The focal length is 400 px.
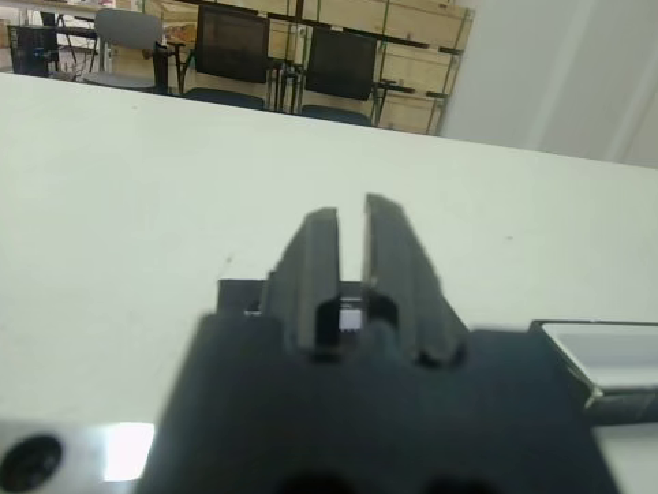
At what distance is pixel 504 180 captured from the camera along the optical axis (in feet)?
1.668

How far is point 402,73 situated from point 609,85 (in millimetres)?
1223

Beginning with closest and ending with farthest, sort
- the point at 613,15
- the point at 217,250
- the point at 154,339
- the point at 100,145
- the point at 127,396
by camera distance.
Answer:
the point at 127,396 → the point at 154,339 → the point at 217,250 → the point at 100,145 → the point at 613,15

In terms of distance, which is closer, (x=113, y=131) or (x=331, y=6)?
(x=113, y=131)

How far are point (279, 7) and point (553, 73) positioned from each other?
1.652m

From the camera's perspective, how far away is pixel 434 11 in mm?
2288

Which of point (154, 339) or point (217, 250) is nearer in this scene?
point (154, 339)

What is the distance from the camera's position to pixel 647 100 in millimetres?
2311

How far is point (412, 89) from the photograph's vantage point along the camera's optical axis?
242.9 centimetres

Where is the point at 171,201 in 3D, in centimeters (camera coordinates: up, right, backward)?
(3.4, -11.8, -30.9)

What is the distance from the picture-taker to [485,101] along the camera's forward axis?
2.429 meters

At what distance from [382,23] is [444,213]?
91.53 inches

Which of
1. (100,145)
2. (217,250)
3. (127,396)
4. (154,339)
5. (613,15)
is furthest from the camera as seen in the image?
(613,15)

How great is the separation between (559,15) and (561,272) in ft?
8.435

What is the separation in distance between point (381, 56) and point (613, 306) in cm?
239.5

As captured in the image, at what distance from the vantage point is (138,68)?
225.2cm

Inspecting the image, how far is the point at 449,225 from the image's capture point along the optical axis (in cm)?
34.7

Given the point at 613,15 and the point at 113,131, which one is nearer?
the point at 113,131

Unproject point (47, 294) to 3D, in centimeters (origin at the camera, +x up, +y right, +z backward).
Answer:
(-2.2, -13.4, -19.8)

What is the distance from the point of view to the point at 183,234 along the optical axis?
0.268 meters

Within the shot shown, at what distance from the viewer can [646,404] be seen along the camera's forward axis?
0.563 ft

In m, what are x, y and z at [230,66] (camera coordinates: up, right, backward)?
(0.961, -0.523, -2.166)

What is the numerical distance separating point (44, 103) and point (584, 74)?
106.69 inches
